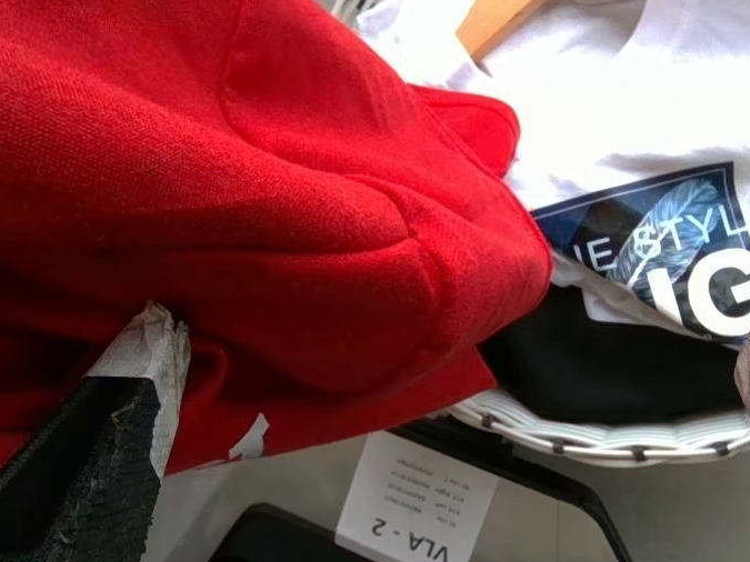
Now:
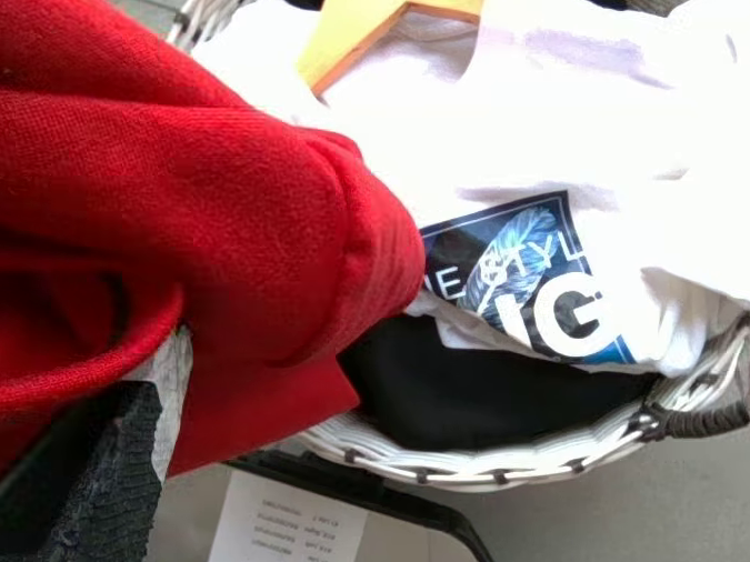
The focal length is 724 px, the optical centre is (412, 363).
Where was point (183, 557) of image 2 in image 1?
[318, 506]
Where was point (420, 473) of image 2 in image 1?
[556, 443]
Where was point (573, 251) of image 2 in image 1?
[735, 226]
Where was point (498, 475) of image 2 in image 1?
[636, 452]
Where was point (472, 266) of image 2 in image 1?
[625, 237]
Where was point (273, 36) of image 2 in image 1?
[436, 2]
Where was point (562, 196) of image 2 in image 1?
[727, 167]
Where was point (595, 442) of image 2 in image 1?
[743, 426]
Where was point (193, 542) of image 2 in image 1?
[327, 494]
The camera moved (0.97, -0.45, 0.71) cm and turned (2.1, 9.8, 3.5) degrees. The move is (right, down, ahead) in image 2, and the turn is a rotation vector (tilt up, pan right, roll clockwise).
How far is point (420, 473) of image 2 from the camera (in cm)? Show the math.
Same point in image 1: (556, 443)
Lens distortion: small
Corrected for the turn = (556, 443) rotated by (-2.1, -9.8, -3.5) degrees = (436, 463)
Parallax in x = 436 − 420 = 16 px
Pixels from centre = 436 − 412 = 24 px
Depth = (focal length × move right − pixels from centre × move ahead) / parallax = (724 × 0.97 − 24 × 0.71) / 16 = (702.28 − 17.04) / 16 = 685.24 / 16 = 42.8 cm
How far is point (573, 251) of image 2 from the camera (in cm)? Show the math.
Same point in image 1: (735, 226)
Lens distortion: small
Corrected for the turn = (735, 226) rotated by (-2.1, -9.8, -3.5) degrees = (587, 246)
Parallax in x = 587 − 573 = 14 px
Pixels from centre = 587 − 412 = 175 px
Depth = (focal length × move right − pixels from centre × move ahead) / parallax = (724 × 0.97 − 175 × 0.71) / 14 = (702.28 − 124.25) / 14 = 578.03 / 14 = 41.3 cm
